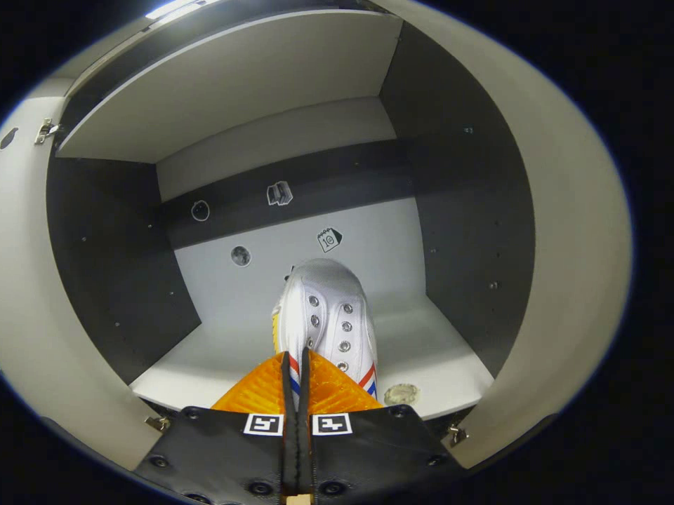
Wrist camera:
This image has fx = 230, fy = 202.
Guess how far the spot at (217, 134) is from the lens. Say it as you would aloud.
Answer:
Thirteen inches
I need the actual distance from the spot at (229, 373) to the spot at (441, 123), not the on-screen one. Say it as you would aloud.
Answer:
Eighteen inches
How far away does the spot at (451, 156) sit from the point where this was shot? Say it as you would aloud.
Answer:
Eight inches
how far between the spot at (166, 137) and the spot at (188, 155)
Say it as you would aloud.
Answer:
Three inches
camera distance: the spot at (188, 155) less than the spot at (229, 373)? (Y/N)
Answer:
N
How far is the spot at (240, 164) beyond the spot at (441, 123) as seen from the camera? Say it as you would aloud.
Answer:
Six inches
Give me the direct distance from the spot at (451, 156) to the spot at (217, 134). Say it as you would aloud.
Answer:
Fifteen inches
